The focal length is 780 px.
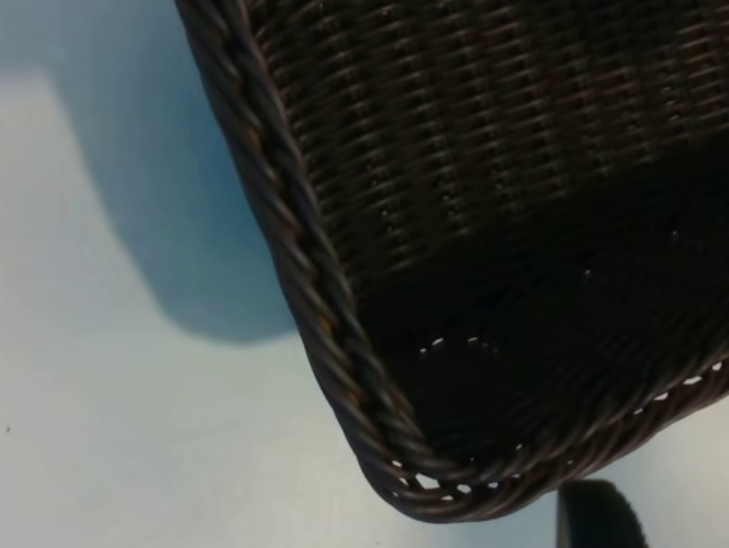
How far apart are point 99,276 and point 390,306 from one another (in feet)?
0.245

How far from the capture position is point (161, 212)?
192 millimetres

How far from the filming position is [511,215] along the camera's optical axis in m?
0.222

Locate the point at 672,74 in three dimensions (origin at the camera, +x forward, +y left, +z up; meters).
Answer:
(0.234, -0.093, 0.060)

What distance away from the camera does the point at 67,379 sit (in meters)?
0.189

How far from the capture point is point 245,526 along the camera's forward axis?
0.696ft

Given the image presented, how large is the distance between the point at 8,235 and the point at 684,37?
0.640 ft

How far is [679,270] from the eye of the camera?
0.217m

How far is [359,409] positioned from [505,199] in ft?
0.294

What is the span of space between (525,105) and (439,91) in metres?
0.027

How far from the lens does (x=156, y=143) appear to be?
0.189m

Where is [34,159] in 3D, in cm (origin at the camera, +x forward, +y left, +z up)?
(18.0, 7.5, 2.6)

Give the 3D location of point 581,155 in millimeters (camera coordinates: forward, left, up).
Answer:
(227, -63, 35)

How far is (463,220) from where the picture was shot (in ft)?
0.711

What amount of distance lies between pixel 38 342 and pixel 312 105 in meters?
0.087

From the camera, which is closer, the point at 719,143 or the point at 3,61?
the point at 3,61

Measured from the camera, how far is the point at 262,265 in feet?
0.667

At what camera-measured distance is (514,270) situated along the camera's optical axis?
223 mm

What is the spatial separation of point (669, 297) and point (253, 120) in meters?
0.123
